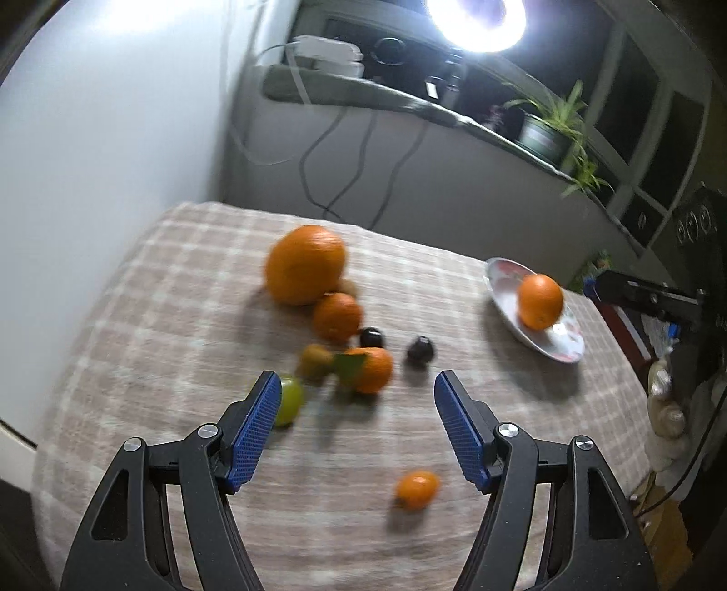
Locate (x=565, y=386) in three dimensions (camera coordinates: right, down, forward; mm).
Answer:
(253, 103, 261)

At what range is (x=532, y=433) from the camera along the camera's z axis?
0.203m

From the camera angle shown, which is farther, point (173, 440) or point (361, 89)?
point (361, 89)

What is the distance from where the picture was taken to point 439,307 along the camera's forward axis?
0.296 meters

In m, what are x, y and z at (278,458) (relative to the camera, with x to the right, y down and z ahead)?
(-0.048, 0.095, 0.146)

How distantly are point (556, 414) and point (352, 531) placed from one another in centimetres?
23.9

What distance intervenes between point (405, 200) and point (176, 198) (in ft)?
1.599

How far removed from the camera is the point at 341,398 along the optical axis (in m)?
0.190

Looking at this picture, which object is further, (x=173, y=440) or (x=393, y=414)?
(x=393, y=414)

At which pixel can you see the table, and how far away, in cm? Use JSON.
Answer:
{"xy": [182, 328], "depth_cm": 18.7}

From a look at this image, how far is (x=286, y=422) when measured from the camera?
0.520 ft

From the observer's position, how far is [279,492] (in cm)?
13.1

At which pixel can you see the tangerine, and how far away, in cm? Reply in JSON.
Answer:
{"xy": [370, 369], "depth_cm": 18.3}

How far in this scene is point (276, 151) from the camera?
20.15 inches

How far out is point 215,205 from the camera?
1.021 feet

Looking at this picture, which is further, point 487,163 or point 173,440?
point 487,163

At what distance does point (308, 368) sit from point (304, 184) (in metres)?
0.485

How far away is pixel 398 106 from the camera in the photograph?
18.09 inches

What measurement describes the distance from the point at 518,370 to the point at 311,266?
9.35 inches
